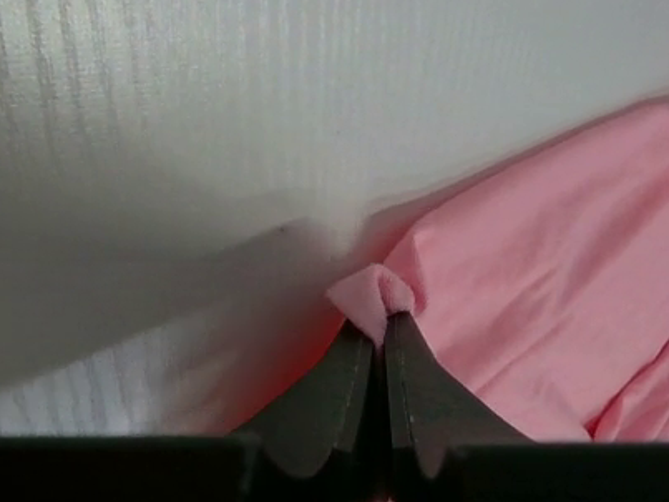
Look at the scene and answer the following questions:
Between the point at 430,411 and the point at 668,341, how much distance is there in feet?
1.264

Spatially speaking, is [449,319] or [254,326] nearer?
[254,326]

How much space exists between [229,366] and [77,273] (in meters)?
0.044

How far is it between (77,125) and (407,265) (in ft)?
0.290

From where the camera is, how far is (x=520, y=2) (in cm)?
16.1

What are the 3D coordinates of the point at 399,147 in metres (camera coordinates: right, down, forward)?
(0.015, -0.024, 0.151)

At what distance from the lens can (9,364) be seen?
107 mm

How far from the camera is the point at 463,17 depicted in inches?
5.85

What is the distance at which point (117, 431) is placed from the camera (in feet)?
0.418

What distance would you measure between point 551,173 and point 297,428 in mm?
142

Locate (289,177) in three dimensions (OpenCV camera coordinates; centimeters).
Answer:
(-0.9, -1.5, 13.2)

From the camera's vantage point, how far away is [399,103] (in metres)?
0.145

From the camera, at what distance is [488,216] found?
0.179 m

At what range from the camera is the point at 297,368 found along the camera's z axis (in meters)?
0.158

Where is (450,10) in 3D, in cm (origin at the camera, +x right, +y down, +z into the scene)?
(2.6, -5.4, 14.4)

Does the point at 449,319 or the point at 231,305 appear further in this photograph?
the point at 449,319

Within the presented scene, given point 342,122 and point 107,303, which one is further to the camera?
point 342,122

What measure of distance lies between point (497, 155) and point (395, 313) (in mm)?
68

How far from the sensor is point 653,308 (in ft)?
1.133

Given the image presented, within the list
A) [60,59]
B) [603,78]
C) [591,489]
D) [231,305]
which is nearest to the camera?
[591,489]

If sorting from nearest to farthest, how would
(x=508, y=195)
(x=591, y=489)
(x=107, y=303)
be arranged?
(x=591, y=489)
(x=107, y=303)
(x=508, y=195)

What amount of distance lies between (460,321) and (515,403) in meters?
0.076

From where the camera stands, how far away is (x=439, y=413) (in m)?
0.085
